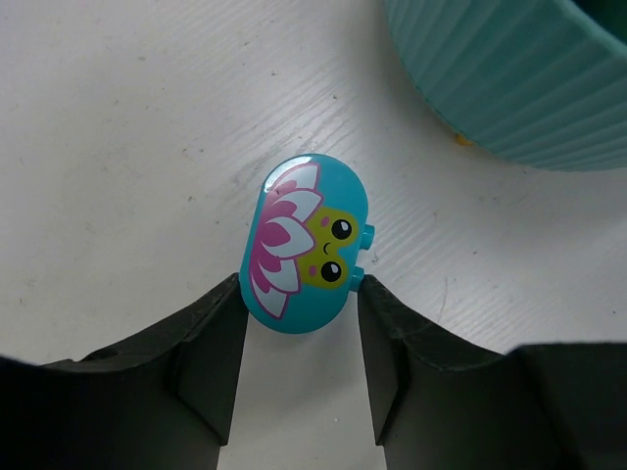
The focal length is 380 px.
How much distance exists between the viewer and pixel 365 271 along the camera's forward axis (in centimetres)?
16.5

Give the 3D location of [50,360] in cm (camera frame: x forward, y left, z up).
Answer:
(16.2, 11.3, -5.1)

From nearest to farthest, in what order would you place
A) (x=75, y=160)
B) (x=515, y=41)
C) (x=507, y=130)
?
(x=515, y=41), (x=507, y=130), (x=75, y=160)

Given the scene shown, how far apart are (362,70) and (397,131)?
30mm

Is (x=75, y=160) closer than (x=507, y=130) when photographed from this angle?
No

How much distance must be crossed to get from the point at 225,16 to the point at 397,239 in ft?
0.398

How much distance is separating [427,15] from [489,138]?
0.151ft

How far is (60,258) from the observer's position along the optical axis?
16.2cm

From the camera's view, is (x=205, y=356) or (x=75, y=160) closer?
(x=205, y=356)

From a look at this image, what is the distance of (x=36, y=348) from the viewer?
0.162 metres

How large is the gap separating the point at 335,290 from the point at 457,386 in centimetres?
8.4

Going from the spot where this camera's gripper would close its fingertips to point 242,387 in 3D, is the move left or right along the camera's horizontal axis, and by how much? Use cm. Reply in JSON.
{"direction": "left", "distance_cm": 2.6}

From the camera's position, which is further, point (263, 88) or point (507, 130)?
point (263, 88)

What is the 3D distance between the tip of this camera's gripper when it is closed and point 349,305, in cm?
2.8

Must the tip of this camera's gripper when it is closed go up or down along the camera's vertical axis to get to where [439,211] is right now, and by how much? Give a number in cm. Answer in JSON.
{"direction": "up", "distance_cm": 2.9}

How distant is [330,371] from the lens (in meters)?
0.165

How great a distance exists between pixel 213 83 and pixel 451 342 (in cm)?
14.2

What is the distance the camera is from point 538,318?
6.57 inches

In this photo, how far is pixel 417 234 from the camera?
0.543ft

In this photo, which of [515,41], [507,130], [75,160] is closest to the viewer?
[515,41]

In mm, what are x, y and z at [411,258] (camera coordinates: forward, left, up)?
(166, -41, -8)

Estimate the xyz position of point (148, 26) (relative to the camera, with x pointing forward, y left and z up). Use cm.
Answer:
(16.3, 7.2, 9.2)

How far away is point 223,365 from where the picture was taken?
0.357ft

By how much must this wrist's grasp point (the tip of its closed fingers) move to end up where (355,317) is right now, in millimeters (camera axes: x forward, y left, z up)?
(15, -22, -17)

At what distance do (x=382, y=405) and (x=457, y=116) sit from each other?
0.098 m

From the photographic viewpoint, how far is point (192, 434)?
0.272ft

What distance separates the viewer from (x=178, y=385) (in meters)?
0.075
